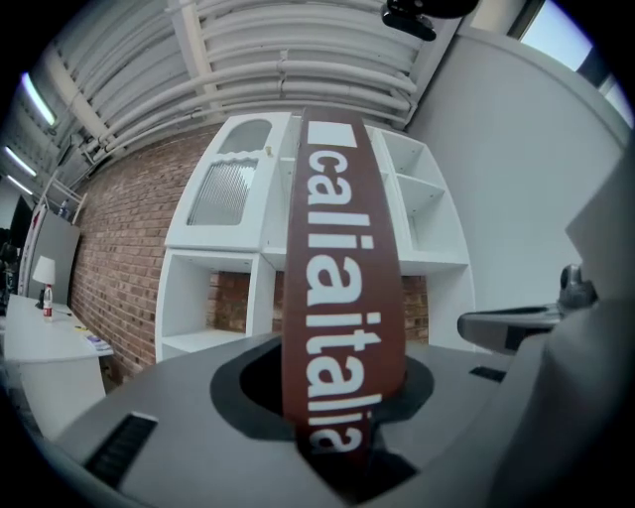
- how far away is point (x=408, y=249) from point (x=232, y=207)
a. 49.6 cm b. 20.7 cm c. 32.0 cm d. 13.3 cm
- a.
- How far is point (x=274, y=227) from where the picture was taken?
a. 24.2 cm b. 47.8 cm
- b.
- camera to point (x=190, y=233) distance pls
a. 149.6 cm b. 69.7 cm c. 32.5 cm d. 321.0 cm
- c.
